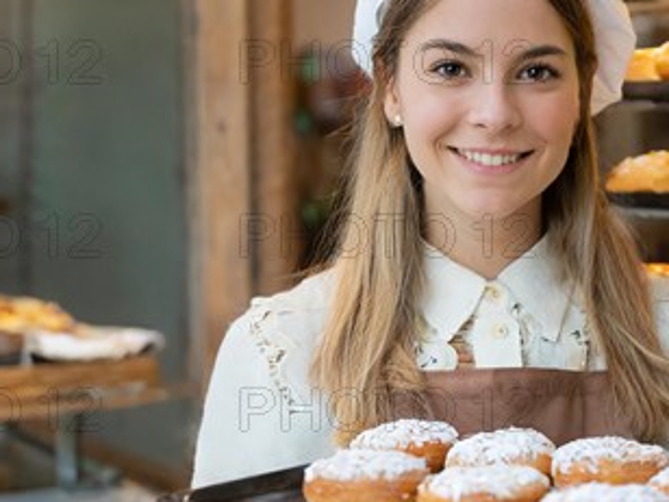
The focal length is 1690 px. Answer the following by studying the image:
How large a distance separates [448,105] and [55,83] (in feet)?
13.8

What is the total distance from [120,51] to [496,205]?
13.2ft

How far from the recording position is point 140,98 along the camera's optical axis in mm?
6076

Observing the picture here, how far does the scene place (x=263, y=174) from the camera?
483 centimetres

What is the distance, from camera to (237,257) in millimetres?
4910

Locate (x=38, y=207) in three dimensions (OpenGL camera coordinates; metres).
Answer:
(-1.07, 0.16, -6.19)

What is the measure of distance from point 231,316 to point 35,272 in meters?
1.59

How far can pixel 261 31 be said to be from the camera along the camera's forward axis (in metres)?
4.76

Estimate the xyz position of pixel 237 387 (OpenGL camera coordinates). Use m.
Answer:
(-0.13, -0.19, -2.35)

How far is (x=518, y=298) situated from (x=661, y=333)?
217mm

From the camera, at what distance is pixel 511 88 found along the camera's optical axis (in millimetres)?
2202

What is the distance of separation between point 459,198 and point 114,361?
2.39m

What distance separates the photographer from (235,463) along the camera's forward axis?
7.67 feet

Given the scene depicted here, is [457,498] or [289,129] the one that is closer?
[457,498]

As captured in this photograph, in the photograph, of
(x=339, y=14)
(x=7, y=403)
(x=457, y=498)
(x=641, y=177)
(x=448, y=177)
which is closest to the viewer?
(x=457, y=498)

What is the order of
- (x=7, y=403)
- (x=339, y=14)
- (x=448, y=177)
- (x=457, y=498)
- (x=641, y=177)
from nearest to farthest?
(x=457, y=498) < (x=448, y=177) < (x=641, y=177) < (x=7, y=403) < (x=339, y=14)

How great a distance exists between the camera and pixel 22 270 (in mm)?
6287

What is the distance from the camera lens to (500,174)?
7.21 ft

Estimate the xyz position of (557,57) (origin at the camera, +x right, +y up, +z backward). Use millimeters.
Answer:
(296, 258, -2236)

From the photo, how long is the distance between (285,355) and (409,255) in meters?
0.23

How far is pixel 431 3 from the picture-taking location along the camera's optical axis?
2270 mm

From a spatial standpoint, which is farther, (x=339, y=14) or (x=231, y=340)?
(x=339, y=14)

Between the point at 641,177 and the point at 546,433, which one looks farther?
the point at 641,177
